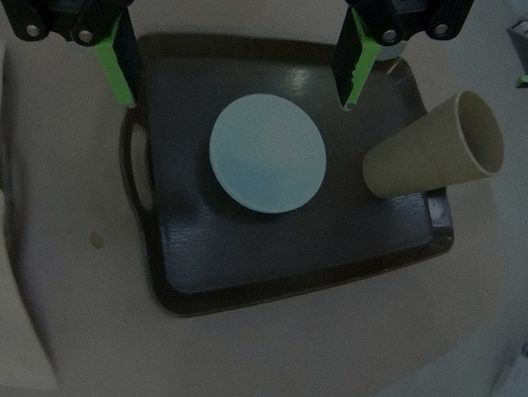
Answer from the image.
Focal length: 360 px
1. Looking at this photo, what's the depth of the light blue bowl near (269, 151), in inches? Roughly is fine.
13
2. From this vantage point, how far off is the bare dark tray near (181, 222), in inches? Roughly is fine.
13
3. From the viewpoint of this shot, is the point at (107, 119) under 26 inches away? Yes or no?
yes
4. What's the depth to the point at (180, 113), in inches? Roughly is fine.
14
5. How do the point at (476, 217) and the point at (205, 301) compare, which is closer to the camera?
point at (205, 301)
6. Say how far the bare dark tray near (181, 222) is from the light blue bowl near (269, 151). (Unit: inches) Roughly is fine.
4
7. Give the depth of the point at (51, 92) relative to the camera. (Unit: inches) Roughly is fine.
12
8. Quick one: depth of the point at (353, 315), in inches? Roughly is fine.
15
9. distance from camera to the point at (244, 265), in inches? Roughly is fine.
14
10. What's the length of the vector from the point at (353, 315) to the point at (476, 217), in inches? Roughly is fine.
11
